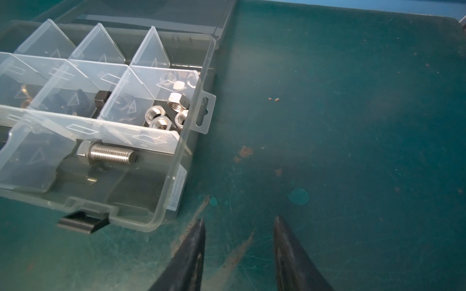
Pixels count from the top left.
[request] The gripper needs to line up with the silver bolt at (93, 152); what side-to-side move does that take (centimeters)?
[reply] 15.7 centimeters left
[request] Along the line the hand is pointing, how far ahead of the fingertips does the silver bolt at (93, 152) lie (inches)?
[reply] Approx. 3.6 inches
